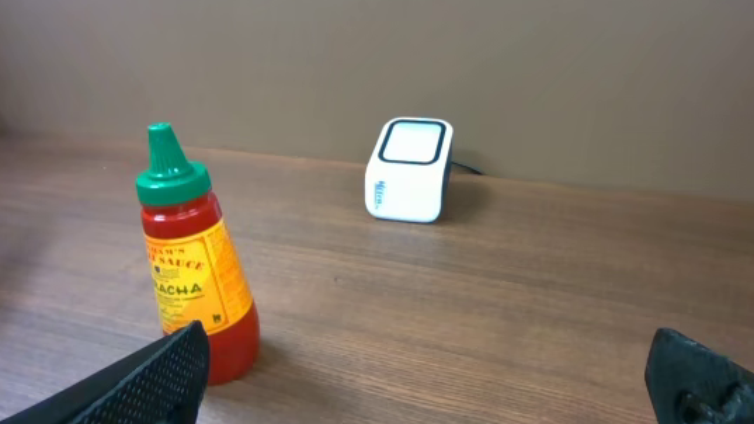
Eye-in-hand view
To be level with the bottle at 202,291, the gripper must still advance 16 cm.
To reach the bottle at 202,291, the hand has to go left.
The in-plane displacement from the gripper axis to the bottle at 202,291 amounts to 14 cm to the left and 11 cm down.
